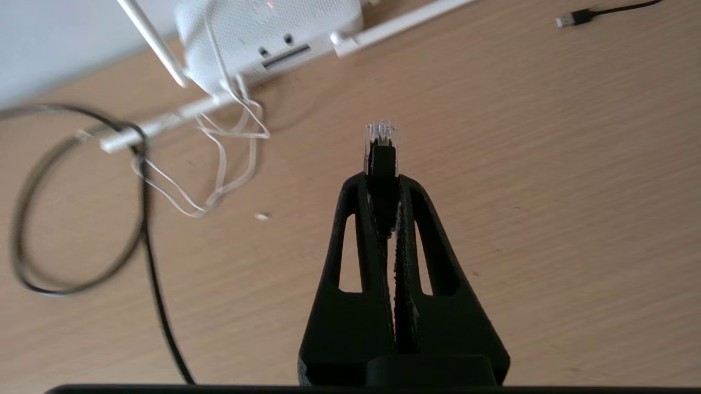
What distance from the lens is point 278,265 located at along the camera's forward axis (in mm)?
356

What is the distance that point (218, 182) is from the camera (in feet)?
1.280

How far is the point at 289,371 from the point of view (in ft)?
1.076

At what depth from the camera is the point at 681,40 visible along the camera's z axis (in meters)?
0.340

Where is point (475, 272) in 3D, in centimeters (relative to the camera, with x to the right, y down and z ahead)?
(11.1, 6.3, 32.0)

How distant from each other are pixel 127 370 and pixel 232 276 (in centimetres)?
14.2

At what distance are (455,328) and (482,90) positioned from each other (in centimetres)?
33.7

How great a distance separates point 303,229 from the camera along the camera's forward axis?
0.361 m

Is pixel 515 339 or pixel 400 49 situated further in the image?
pixel 400 49

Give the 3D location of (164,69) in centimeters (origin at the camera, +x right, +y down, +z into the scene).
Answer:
(-23.1, -16.3, 43.8)

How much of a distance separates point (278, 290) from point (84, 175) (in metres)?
0.281

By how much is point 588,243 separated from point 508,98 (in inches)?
6.05

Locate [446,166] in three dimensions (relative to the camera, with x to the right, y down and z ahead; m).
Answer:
(0.091, -0.034, 0.348)

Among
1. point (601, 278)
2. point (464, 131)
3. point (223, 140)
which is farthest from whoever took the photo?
point (223, 140)

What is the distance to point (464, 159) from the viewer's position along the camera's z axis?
34.7 cm

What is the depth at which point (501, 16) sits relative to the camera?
1.235ft

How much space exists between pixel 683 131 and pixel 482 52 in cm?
19.2

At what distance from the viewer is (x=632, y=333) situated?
0.288 m

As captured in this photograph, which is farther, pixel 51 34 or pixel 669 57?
pixel 51 34

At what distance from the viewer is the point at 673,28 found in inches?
13.55

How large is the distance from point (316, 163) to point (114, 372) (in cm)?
29.6

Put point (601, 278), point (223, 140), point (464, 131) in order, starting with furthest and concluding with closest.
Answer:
point (223, 140), point (464, 131), point (601, 278)

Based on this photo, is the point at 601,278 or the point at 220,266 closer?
the point at 601,278
